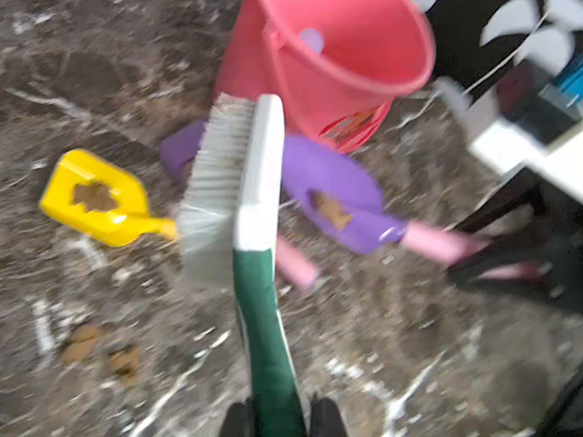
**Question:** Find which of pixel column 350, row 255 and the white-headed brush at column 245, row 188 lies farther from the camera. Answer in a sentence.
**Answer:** Seen from the camera, of pixel column 350, row 255 and the white-headed brush at column 245, row 188 the further one is pixel column 350, row 255.

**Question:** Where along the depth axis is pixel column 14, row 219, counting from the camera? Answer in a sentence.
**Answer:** The camera sees pixel column 14, row 219 at a depth of 37.9 centimeters.

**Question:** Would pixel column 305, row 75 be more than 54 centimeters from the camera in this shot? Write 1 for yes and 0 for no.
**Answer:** 0

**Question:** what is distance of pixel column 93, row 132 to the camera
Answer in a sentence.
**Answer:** The z-distance from the camera to pixel column 93, row 132 is 44.6 centimeters.

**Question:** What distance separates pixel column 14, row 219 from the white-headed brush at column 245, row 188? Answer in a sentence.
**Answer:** The 3D distance between pixel column 14, row 219 and the white-headed brush at column 245, row 188 comes to 33.1 centimeters.

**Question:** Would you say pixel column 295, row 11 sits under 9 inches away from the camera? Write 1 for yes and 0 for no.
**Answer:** 0

